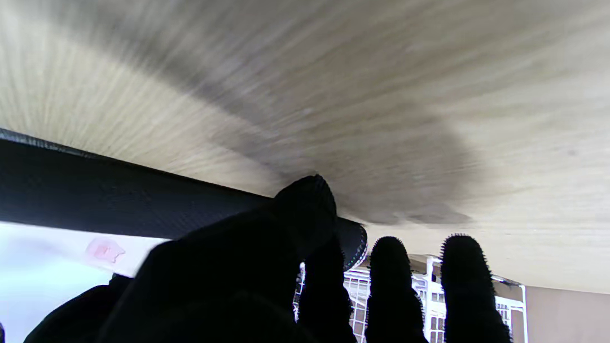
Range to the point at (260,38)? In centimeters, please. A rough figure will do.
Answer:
5 centimeters.
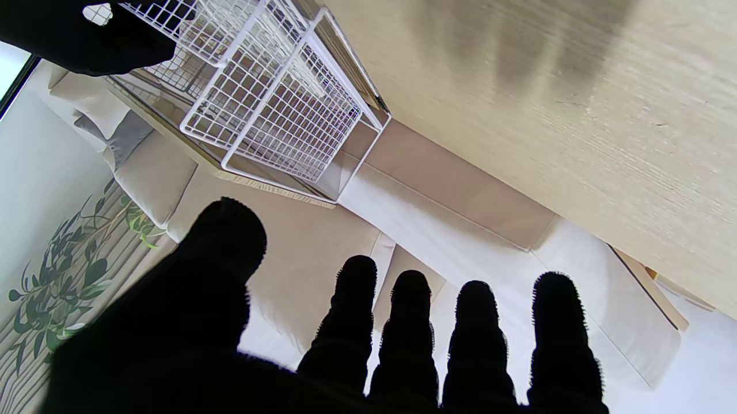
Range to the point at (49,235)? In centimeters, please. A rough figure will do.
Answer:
62 centimeters.
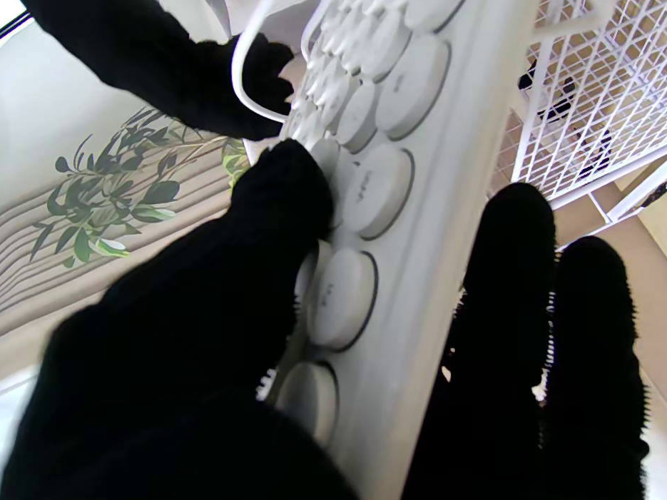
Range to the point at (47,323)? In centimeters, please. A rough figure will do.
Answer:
57 centimeters.
